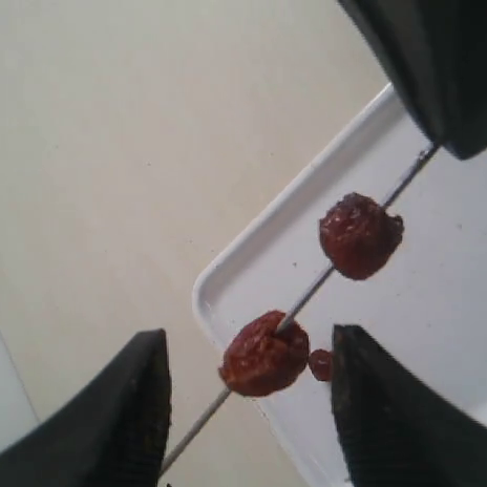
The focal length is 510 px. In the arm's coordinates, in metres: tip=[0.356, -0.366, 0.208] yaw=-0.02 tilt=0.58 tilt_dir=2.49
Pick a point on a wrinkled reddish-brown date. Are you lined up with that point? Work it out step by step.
Wrinkled reddish-brown date: at (262, 361)
Where the gripper would land: (415, 273)
Gap right in the picture: about 0.009 m (measured parallel to the ground, though from here the point appears left of the landing spot)
Gap up in the picture: about 0.005 m (measured parallel to the ground, though from here the point appears below the landing spot)
Picture right, in the arm's axes = (cos(yaw), sin(yaw)) = (cos(-0.02), sin(-0.02)) = (1.000, -0.020)
Picture up, in the arm's axes = (-sin(yaw), cos(yaw)) = (0.020, 1.000)
Move = gap right * picture right + gap up * picture up = 0.009 * (1.000, -0.020) + 0.005 * (0.020, 1.000) = (0.009, 0.005) m
Target = tip + move = (0.356, -0.366) + (0.009, 0.005) = (0.365, -0.361) m
Distance to move = sqrt(0.009^2 + 0.005^2) = 0.010 m
Lined up (within 0.02 m)? 0.010 < 0.02, so yes
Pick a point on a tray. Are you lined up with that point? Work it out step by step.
Tray: at (470, 303)
Where the gripper would land: (415, 273)
Gap right in the picture: about 0.030 m
Gap up in the picture: about -0.016 m
Picture right, in the arm's axes = (cos(yaw), sin(yaw)) = (cos(-0.02), sin(-0.02)) = (1.000, -0.020)
Picture up, in the arm's axes = (-sin(yaw), cos(yaw)) = (0.020, 1.000)
Move = gap right * picture right + gap up * picture up = 0.030 * (1.000, -0.020) + (-0.016) * (0.020, 1.000) = (0.030, -0.017) m
Target = tip + move = (0.356, -0.366) + (0.030, -0.017) = (0.386, -0.383) m
Distance to move = sqrt(0.030^2 + (-0.017)^2) = 0.034 m
Lined up (within 0.02 m)? 0.034 >= 0.02, so no
